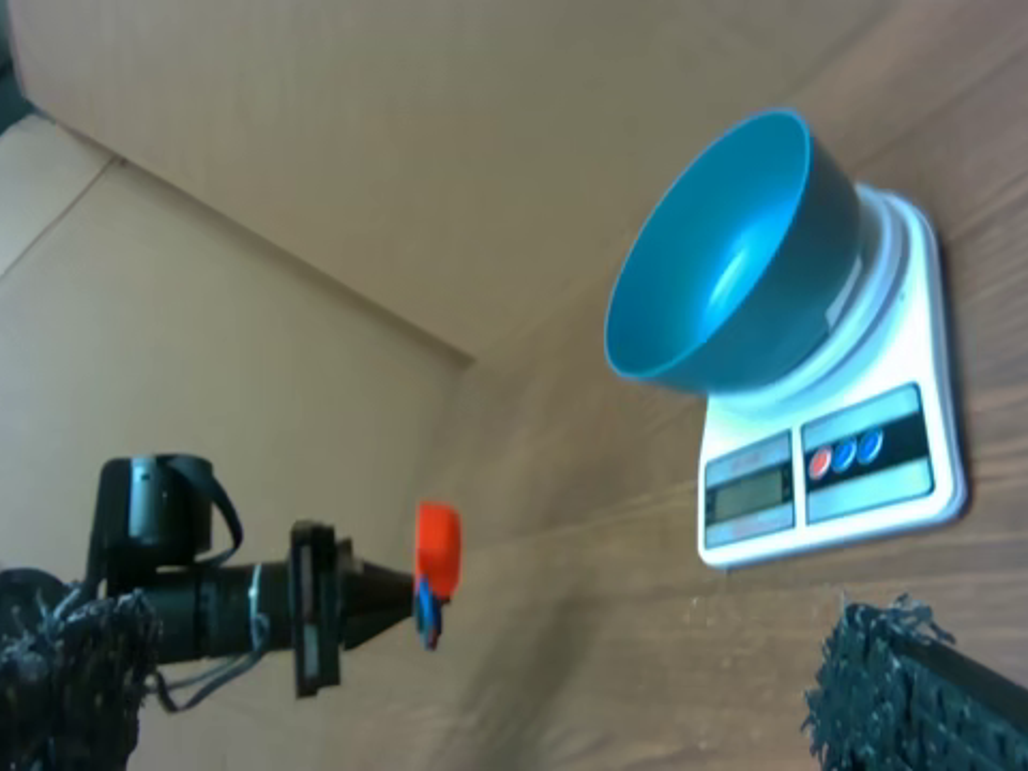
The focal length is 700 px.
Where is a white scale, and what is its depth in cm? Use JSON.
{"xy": [832, 459], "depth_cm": 34.1}
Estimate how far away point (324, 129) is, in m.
0.823
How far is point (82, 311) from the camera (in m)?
0.930
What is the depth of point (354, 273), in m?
1.044
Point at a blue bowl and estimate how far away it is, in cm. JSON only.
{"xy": [742, 258], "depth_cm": 44.9}
